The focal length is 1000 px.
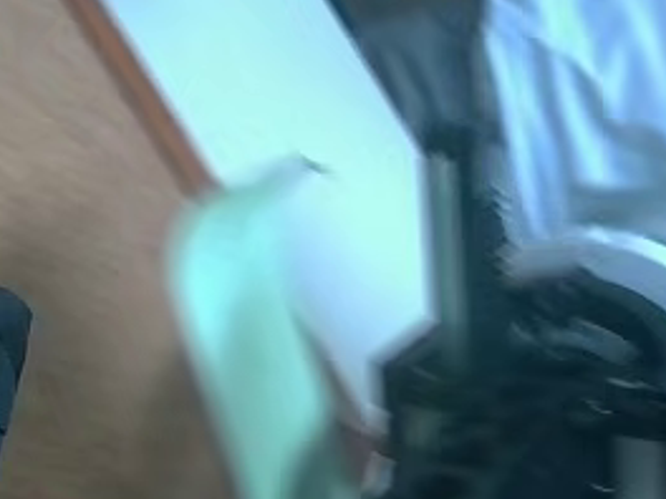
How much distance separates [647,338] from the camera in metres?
0.17

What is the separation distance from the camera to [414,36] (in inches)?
34.75

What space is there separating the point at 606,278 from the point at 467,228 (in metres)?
0.03

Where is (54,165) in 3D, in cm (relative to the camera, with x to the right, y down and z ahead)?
(-6.3, -1.9, 22.2)

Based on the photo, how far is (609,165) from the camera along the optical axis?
0.86m

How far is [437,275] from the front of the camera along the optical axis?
16.6cm

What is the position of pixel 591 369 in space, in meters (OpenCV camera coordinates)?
(0.041, 0.019, 0.162)

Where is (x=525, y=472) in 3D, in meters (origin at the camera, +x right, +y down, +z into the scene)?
(0.027, 0.031, 0.141)

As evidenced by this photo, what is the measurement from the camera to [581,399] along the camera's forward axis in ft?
0.51

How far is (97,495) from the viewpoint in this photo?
7.16 inches

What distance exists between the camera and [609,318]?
170 mm

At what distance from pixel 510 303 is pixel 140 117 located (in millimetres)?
142

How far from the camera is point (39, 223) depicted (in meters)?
0.21

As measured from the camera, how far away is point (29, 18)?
24.6cm
